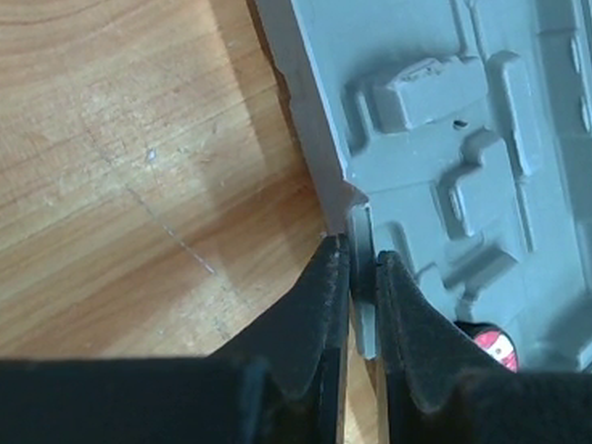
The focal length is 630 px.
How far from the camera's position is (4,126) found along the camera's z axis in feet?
0.455

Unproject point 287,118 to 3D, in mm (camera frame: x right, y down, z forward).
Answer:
(-2, -29, 175)

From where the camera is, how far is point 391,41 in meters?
0.184

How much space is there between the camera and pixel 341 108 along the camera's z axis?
0.580 ft

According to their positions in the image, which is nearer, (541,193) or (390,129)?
(390,129)

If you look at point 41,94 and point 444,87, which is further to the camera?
point 444,87

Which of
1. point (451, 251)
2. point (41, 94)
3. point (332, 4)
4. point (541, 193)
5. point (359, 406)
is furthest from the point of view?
point (541, 193)

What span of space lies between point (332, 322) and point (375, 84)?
0.096m

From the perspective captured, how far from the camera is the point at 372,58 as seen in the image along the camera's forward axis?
18.1cm

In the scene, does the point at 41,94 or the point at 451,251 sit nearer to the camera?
the point at 41,94

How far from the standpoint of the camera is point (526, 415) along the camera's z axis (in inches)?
1.26

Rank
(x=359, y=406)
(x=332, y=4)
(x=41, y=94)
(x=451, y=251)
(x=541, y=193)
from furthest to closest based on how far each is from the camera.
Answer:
(x=541, y=193) > (x=451, y=251) > (x=332, y=4) > (x=41, y=94) > (x=359, y=406)

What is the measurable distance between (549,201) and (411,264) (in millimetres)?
78

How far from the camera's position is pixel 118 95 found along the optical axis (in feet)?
0.492

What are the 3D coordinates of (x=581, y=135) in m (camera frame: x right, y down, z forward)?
(0.106, -0.032, 0.223)

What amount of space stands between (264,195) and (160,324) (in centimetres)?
4.3

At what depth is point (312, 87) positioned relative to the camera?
0.155 meters

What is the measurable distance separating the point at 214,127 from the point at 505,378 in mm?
138

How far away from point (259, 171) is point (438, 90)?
57mm

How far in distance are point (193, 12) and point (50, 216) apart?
5.9 cm

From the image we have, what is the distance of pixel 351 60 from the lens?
178 millimetres

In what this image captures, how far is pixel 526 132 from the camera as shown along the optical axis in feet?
0.685

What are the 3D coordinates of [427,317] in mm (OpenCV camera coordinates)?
(20, 15, 97)
